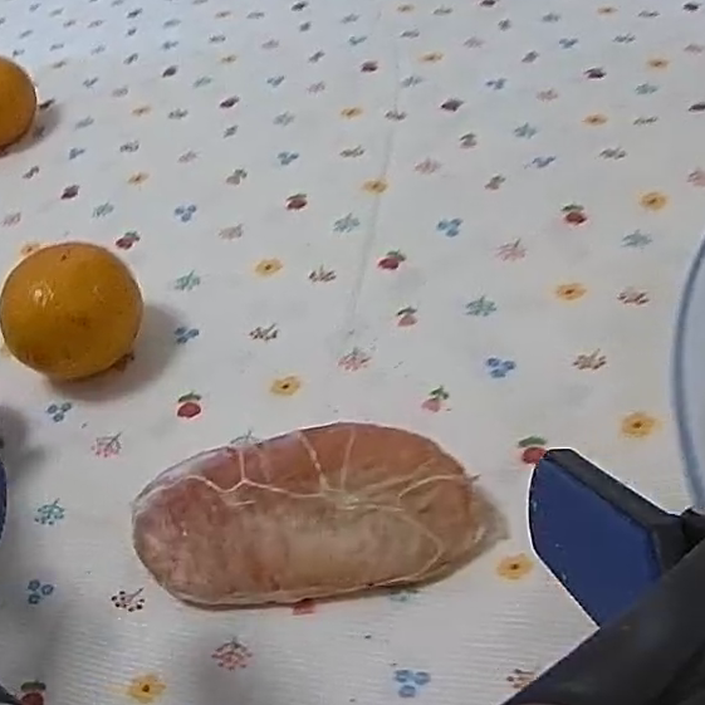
The longest side of the peeled pomelo segment at (324, 512) is approximately 74 mm.
